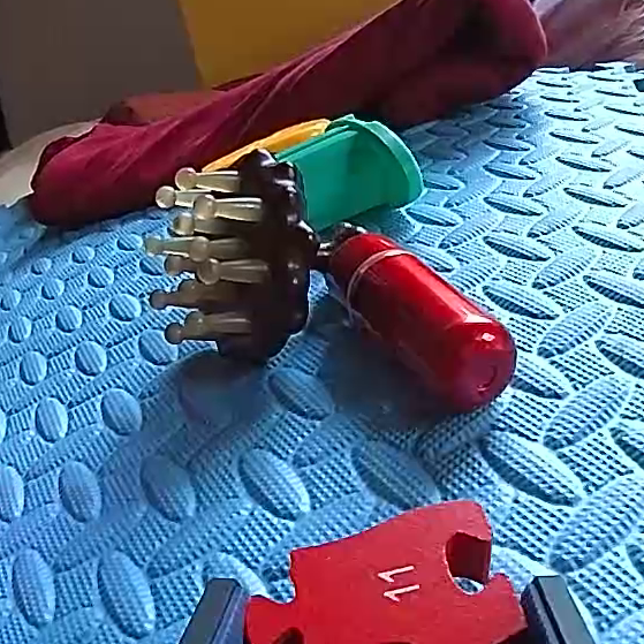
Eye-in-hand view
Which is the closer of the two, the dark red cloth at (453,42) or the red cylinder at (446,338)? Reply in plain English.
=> Of the red cylinder at (446,338) and the dark red cloth at (453,42), the one nearer the lens is the red cylinder.
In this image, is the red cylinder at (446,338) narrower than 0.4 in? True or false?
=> False.
